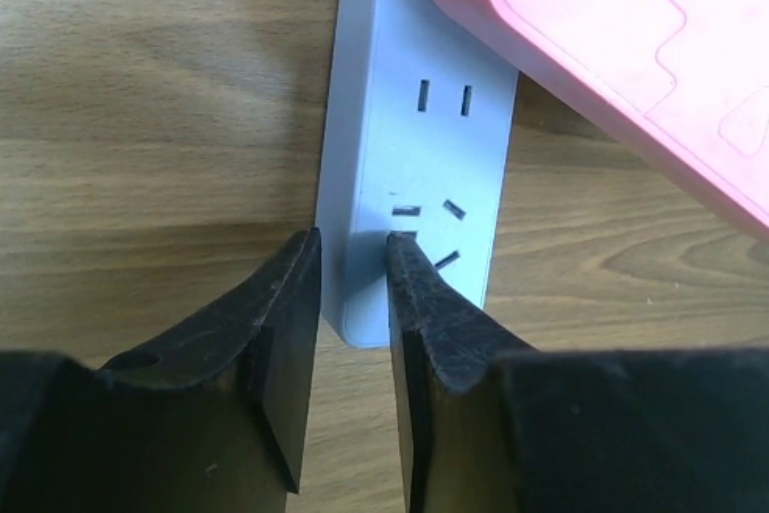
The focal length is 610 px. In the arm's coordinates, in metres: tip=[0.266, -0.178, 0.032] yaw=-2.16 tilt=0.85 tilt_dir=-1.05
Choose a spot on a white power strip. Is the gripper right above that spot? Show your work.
White power strip: pixel (421, 95)
Going straight down, the gripper lands at: (351, 245)
Error right in the picture ≈ 0.018 m
Error up in the picture ≈ 0.036 m
Picture right, in the arm's axes = (cos(yaw), sin(yaw)) = (cos(-2.16), sin(-2.16)) = (-0.556, -0.831)
Picture up, in the arm's axes = (-sin(yaw), cos(yaw)) = (0.831, -0.556)
Move = error right × picture right + error up × picture up = 0.018 × (-0.556, -0.831) + 0.036 × (0.831, -0.556) = (0.020, -0.035) m
New position = tip + move = (0.266, -0.178) + (0.020, -0.035) = (0.286, -0.213) m
Distance to move = √(0.020² + (-0.035)²) = 0.040 m
Lined up (within 0.02 m)? 0.040 ≥ 0.02, so no
